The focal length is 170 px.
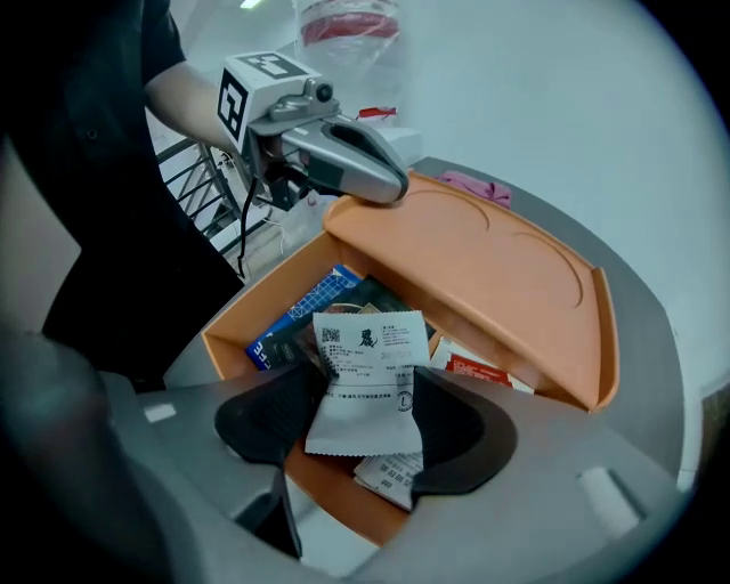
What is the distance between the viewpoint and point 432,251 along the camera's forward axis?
11.3cm

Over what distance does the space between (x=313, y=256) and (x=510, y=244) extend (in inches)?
6.51

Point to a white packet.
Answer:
(366, 356)

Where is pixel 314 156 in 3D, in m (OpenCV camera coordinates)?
(-0.038, -0.098, 0.111)

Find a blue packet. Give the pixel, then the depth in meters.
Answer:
(290, 319), 0.143 meters

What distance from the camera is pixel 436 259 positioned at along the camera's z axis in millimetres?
109

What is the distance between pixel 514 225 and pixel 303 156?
19.7 cm

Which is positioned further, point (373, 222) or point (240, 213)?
point (240, 213)

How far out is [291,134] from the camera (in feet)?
0.342

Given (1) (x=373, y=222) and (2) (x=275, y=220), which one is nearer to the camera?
(1) (x=373, y=222)

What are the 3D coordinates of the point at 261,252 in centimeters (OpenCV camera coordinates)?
(-89.9, -29.5, 137.7)

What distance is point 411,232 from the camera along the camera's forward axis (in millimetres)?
125

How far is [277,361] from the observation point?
4.87 inches

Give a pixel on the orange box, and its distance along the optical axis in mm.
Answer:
(227, 337), 110 mm

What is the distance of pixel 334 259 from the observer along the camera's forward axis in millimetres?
168

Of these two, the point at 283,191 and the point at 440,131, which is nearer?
the point at 283,191

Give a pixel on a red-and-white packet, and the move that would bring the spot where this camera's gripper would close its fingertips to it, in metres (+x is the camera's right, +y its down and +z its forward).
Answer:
[483,371], offset (0.102, 0.015, 0.008)

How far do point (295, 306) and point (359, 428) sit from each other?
111 millimetres

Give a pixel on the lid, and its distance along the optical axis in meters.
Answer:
[489, 274], 0.099 meters

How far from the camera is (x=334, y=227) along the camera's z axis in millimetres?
131

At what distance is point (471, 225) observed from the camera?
130mm

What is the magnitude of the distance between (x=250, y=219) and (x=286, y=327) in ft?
6.227
